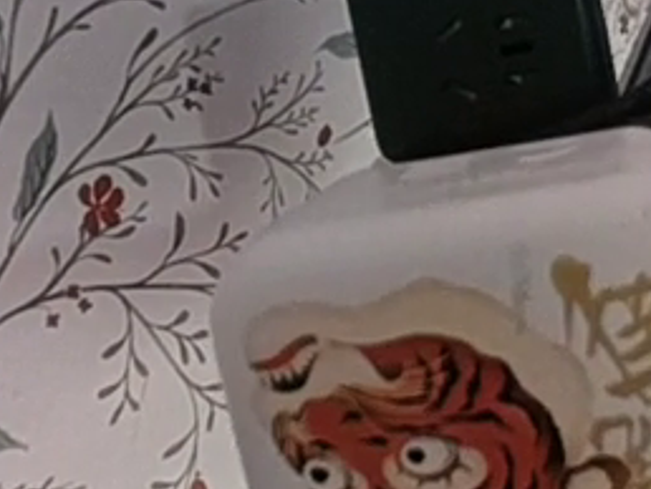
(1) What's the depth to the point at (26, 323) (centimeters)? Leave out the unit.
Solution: 21.2
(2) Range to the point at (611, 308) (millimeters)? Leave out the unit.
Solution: 71
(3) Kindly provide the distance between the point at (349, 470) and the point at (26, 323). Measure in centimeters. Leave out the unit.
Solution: 15.5
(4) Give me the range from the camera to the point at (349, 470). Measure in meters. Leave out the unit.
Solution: 0.079
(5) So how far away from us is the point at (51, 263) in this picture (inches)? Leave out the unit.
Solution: 8.6
